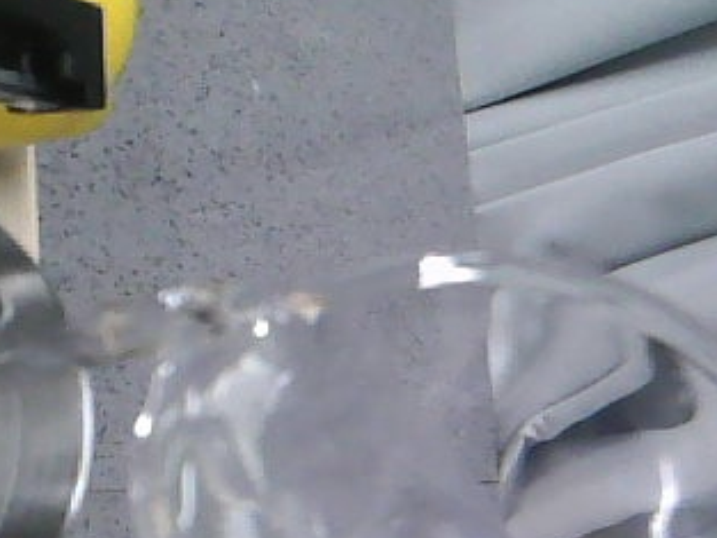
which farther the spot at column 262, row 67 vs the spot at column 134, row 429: the spot at column 262, row 67
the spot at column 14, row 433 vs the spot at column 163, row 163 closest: the spot at column 14, row 433
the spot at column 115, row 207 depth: 35.9 cm
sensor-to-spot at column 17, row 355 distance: 12.9 cm
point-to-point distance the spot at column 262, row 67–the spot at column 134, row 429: 17.0 cm
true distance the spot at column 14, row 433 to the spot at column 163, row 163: 26.4 cm
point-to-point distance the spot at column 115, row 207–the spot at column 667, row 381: 24.9 cm
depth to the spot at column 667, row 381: 14.1 cm
